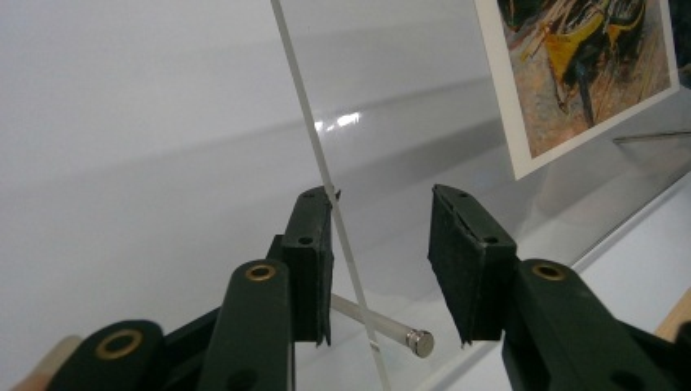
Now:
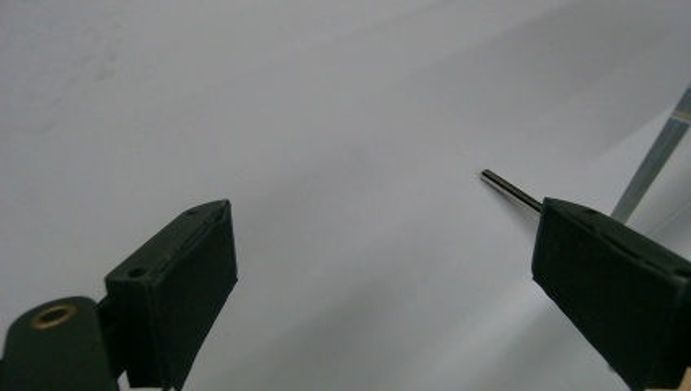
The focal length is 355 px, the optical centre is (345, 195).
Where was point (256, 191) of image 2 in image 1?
[40, 302]
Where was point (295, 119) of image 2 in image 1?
[131, 201]
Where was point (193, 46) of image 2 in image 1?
[29, 76]
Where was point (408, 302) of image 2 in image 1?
out of view
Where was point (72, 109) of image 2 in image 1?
out of view
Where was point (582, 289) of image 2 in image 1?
on the gripper
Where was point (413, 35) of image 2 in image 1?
[302, 112]
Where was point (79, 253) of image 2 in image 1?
out of view
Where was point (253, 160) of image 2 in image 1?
[53, 253]
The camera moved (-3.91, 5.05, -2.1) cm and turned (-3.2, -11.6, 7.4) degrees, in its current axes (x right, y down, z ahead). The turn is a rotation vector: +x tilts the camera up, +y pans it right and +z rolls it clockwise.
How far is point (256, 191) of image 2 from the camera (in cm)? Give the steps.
In image 1: (40, 302)
Lens distortion: small
Without the rotation = (40, 302) rotated by (3.2, 11.6, -7.4) degrees = (163, 297)
Disparity in y = 297 − 191 = 106 px
Pixels from centre = 297 − 195 = 102 px
Depth = (focal length × move down − pixels from centre × move ahead) / disparity = (355 × 5.05 − 102 × (-2.1)) / 106 = (1792.75 − (-214.2)) / 106 = 2006.95 / 106 = 18.9 cm
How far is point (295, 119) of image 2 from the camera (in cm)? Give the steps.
In image 1: (131, 201)
Lens distortion: small
Without the rotation = (131, 201) rotated by (3.2, 11.6, -7.4) degrees = (220, 202)
Disparity in y = 202 − 119 = 83 px
Pixels from centre = 202 − 195 = 7 px
Depth = (focal length × move down − pixels from centre × move ahead) / disparity = (355 × 5.05 − 7 × (-2.1)) / 83 = (1792.75 − (-14.7)) / 83 = 1807.45 / 83 = 21.8 cm
